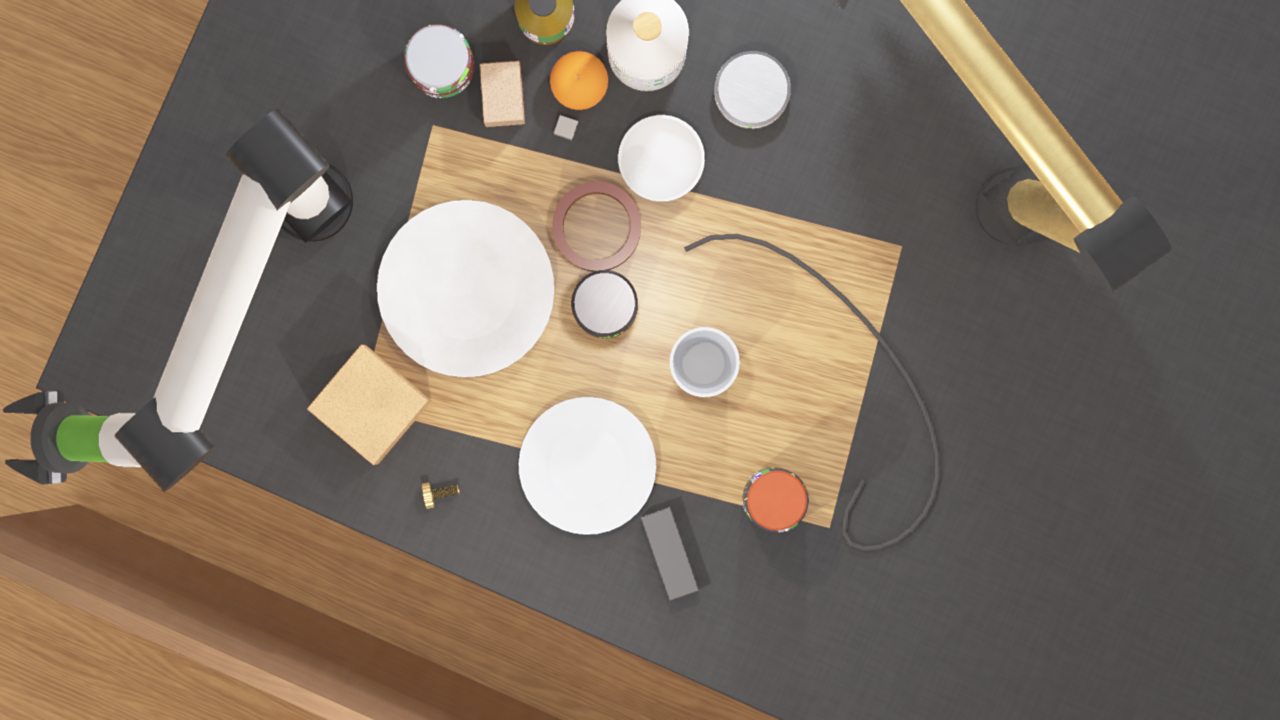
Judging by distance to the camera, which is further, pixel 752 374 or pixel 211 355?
pixel 752 374

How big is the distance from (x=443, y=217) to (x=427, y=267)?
0.197ft

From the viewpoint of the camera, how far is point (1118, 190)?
457.3cm

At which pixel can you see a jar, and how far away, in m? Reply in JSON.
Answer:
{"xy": [775, 499], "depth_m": 4.446}

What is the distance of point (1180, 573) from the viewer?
4.567 metres

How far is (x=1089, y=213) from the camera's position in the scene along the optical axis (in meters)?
3.942

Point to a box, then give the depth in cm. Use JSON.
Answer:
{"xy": [369, 404], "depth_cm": 448.1}

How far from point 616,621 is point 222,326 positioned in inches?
29.35

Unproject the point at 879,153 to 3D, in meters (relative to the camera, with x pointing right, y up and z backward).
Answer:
(0.270, 0.233, -4.573)

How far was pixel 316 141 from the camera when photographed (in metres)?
4.573

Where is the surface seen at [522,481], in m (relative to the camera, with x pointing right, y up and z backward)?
(-0.132, -0.137, -4.553)

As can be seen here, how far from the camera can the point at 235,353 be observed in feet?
14.993

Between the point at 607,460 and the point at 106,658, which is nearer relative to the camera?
the point at 607,460

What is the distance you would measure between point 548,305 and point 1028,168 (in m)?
0.563

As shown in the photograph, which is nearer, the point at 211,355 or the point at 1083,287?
the point at 211,355

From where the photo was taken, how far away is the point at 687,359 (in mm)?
4566

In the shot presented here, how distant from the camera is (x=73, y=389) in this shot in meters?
4.569

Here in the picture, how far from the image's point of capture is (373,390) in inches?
176.44

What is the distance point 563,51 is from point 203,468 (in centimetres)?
116.1
